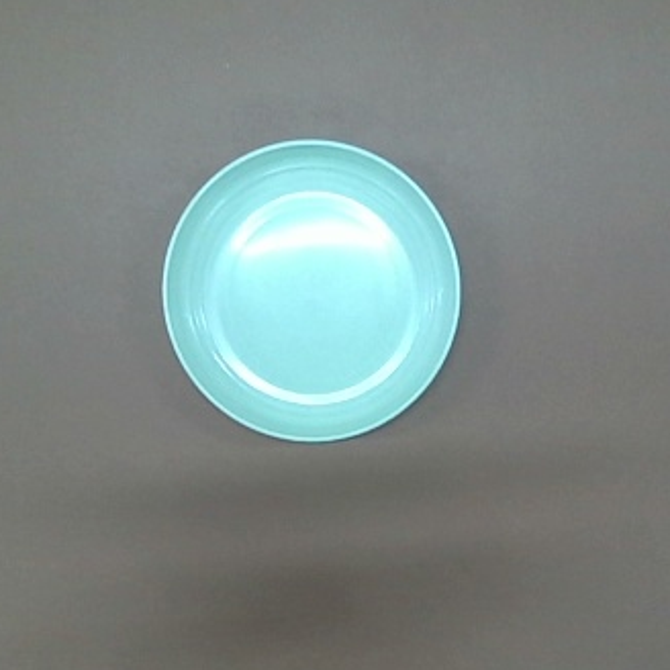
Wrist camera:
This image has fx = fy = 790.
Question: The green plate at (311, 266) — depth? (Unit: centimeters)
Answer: 53.9 centimeters

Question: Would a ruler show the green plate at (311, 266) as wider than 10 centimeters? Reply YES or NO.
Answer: YES

